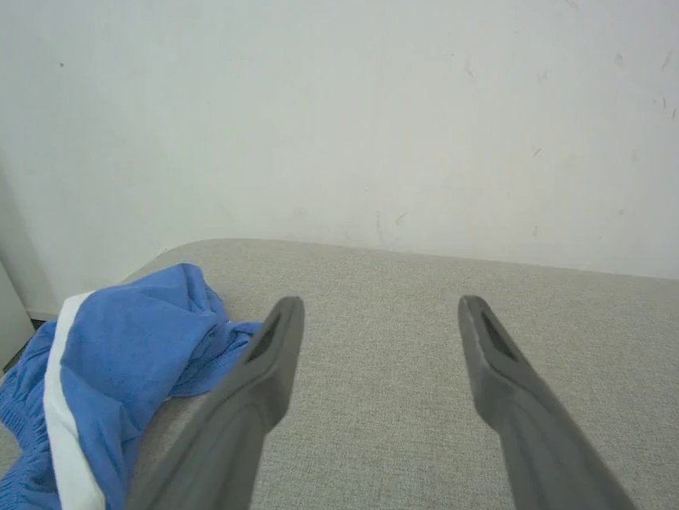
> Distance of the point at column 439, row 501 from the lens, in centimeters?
23.0 centimeters.
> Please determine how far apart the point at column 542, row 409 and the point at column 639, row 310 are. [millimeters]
416 millimeters.
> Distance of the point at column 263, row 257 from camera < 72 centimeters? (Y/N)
Y.
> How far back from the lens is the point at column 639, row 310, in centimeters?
37.2 centimeters.
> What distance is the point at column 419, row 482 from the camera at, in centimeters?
24.1 centimeters.
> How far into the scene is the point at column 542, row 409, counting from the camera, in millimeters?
63 millimeters.
